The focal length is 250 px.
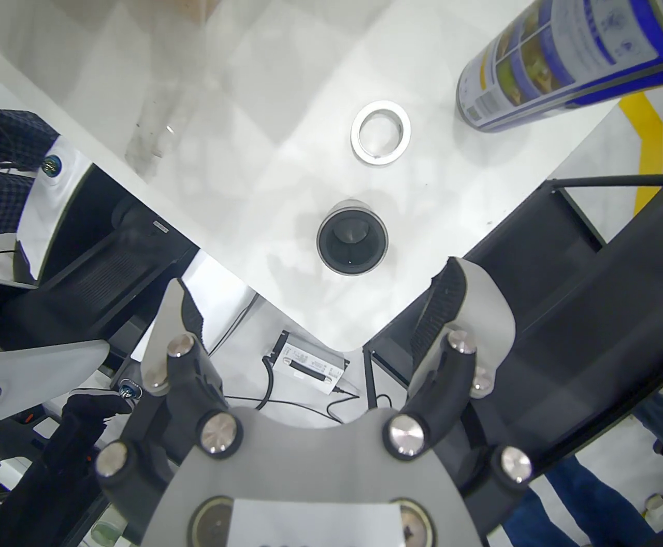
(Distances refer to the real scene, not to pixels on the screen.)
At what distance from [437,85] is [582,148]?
0.81 metres

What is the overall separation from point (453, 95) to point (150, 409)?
271mm

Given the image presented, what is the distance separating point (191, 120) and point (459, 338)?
10.59 inches

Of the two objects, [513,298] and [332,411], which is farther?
[332,411]

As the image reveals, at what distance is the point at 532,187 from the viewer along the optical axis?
0.683ft

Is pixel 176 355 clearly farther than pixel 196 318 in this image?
No

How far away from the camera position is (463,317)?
0.08m

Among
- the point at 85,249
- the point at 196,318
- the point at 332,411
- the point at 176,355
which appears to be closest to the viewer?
the point at 176,355

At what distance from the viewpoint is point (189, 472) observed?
5.0cm

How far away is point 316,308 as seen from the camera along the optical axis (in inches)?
10.74

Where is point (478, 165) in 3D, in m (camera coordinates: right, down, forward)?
(0.135, -0.084, 0.207)

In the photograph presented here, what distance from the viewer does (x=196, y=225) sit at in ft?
0.84

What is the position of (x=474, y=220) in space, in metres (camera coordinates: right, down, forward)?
(0.140, -0.039, 0.223)

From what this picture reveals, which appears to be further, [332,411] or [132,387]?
[332,411]

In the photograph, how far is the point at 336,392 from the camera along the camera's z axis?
1.03 m

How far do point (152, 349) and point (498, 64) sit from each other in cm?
22.0

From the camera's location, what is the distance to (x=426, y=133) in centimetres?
20.5

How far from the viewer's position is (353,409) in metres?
1.06

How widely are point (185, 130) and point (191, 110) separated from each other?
19 millimetres

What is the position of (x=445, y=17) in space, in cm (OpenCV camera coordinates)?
(9.6, -19.2, 17.7)

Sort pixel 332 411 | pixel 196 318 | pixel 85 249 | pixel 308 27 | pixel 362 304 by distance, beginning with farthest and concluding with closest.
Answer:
pixel 332 411 → pixel 85 249 → pixel 362 304 → pixel 308 27 → pixel 196 318

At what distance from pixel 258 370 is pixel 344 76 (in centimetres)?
108.8

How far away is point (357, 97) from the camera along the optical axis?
0.20m
